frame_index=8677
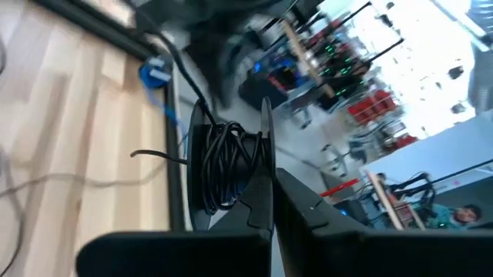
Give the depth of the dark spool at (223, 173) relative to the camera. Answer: Approximately 0.13 m.
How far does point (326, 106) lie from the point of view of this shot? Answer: Depth: 3.52 m.
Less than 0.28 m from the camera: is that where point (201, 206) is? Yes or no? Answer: yes
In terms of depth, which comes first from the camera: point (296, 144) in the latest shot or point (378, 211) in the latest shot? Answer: That would be point (378, 211) in the latest shot.
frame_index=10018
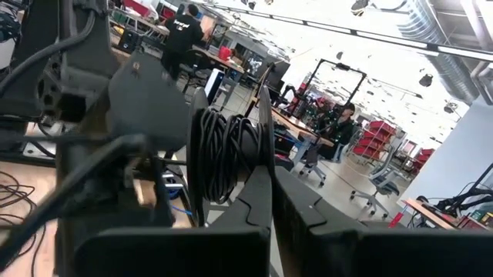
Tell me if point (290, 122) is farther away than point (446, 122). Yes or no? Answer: no
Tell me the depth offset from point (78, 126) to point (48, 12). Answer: 0.19 m more distance.
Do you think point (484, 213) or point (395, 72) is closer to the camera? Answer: Pretty sure it's point (484, 213).
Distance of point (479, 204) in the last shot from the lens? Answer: 2.37 m.
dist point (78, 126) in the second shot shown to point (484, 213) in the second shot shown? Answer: It comes to 3.13 m.
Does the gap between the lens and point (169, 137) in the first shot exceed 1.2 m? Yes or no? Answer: no
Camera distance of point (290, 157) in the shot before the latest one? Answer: 3.06 m.
